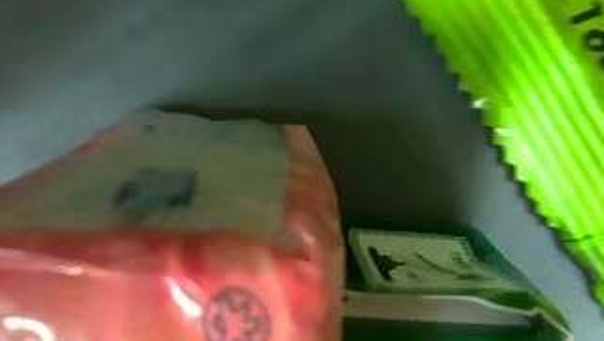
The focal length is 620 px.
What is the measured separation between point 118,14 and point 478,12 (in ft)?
0.146

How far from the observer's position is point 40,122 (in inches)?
3.24

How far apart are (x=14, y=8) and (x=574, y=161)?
0.074m

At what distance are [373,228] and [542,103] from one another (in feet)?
0.090

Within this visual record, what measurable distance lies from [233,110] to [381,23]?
0.074ft

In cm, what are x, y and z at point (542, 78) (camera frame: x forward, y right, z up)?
(7.6, 3.0, 1.1)

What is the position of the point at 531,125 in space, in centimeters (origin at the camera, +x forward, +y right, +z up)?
(8.0, 3.0, 0.6)

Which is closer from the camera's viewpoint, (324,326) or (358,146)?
(324,326)

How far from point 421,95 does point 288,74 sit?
0.018 m

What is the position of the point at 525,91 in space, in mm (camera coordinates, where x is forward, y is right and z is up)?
(78, 28, 10)

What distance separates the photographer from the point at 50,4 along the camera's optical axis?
0.079 m

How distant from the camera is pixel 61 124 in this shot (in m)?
0.083

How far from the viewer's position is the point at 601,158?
0.079 metres

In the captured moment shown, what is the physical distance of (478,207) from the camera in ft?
0.293

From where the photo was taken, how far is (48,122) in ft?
0.270

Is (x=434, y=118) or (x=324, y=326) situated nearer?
(x=324, y=326)

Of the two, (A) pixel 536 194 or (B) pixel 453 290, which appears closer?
(B) pixel 453 290

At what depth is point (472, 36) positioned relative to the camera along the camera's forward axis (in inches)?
3.04

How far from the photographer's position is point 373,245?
78mm

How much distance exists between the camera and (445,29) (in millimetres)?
78

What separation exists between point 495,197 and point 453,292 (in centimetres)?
3.1
